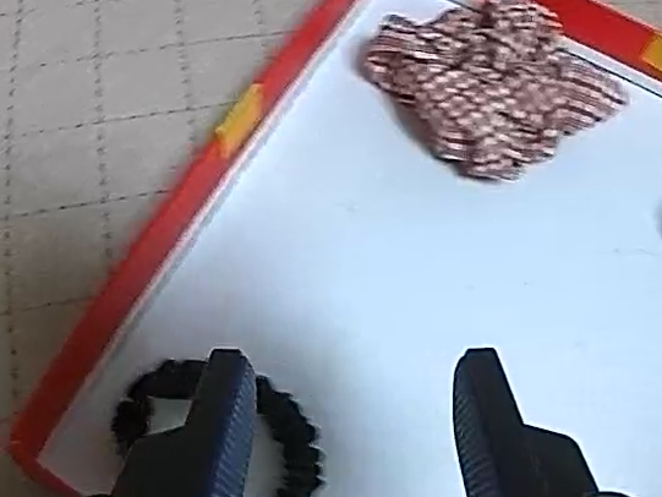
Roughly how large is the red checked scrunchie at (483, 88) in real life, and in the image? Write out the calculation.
True size ≈ 6.6 cm
Opposite edges: (436, 16), (557, 150)
Apparent size = √((557 - 436)² + (150 - 16)²) = 181 px
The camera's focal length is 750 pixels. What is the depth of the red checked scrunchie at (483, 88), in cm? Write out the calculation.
Distance from the camera = focal length × true size / apparent size = 750 × 6.6 / 181 = 27.3 cm
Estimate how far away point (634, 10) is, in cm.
36.4
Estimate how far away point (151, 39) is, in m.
0.29
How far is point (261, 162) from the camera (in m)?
0.26
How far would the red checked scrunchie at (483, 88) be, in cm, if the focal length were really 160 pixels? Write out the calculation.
Distance from the camera = focal length × true size / apparent size = 160 × 6.6 / 181 = 5.8 cm
